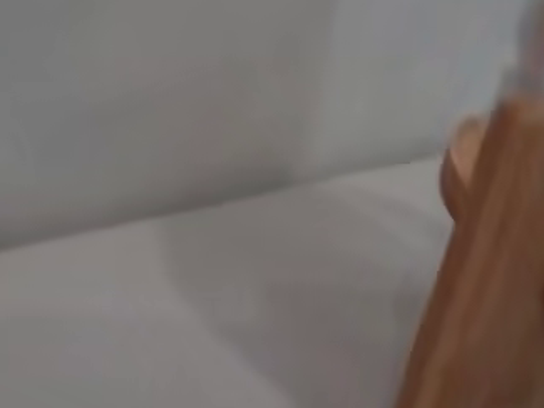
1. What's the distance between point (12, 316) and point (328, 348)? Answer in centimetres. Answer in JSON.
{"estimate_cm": 11.1}
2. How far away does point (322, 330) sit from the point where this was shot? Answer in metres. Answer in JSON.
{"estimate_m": 0.382}
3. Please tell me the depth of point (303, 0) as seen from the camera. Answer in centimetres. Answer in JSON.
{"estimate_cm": 42.8}
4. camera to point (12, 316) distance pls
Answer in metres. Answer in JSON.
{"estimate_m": 0.348}
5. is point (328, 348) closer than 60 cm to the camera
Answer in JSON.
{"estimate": true}
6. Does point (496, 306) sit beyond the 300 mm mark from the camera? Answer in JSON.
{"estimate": false}
